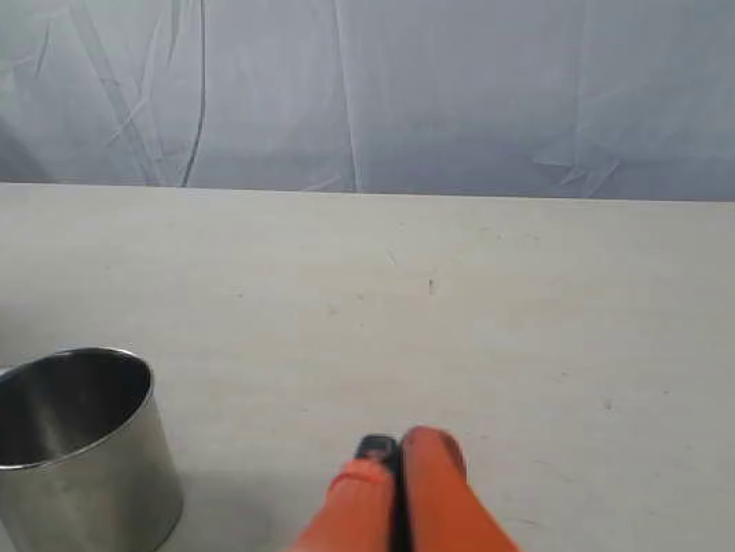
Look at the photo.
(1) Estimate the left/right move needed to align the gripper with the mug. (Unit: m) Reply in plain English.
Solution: Best guess: 0.134 m to the left.
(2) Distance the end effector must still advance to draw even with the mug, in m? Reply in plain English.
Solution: I'd say 0.138 m.
